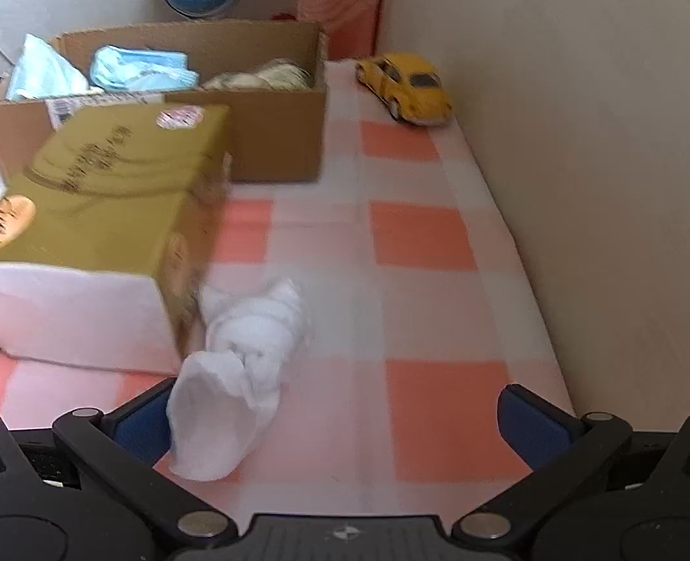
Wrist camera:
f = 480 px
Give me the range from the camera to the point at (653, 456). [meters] Its depth is about 0.074 meters.
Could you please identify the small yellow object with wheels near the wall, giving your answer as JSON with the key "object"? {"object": "toy car"}
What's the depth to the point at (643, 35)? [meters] The depth is 0.147 meters.
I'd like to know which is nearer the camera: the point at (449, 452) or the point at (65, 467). Closer: the point at (65, 467)
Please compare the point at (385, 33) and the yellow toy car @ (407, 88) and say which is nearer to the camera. The yellow toy car @ (407, 88) is in front.
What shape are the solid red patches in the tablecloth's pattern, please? Square or rectangular
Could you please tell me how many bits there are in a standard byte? Eight bits
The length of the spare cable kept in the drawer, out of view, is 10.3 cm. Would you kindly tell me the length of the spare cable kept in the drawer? The spare cable is 10.3 cm long.
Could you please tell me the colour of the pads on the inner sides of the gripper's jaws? Dark blue
